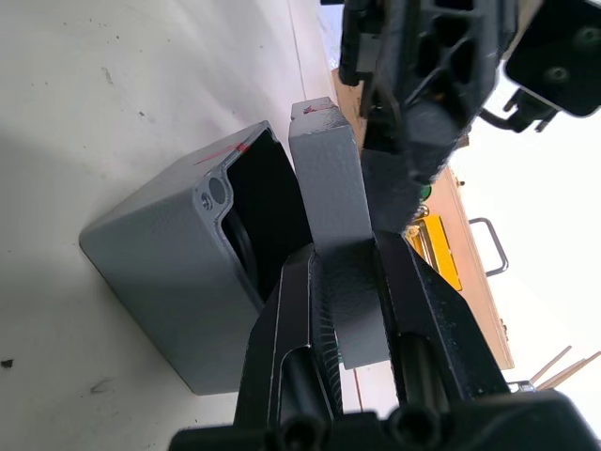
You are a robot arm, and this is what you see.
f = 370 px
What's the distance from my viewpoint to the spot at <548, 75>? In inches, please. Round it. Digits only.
6
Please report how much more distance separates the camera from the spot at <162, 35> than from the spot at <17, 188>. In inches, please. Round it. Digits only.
3
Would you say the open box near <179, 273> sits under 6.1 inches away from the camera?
yes
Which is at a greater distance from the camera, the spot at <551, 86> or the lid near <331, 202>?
spot at <551, 86>
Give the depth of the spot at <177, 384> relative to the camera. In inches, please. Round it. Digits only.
5
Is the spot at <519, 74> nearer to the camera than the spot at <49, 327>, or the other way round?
spot at <49, 327>
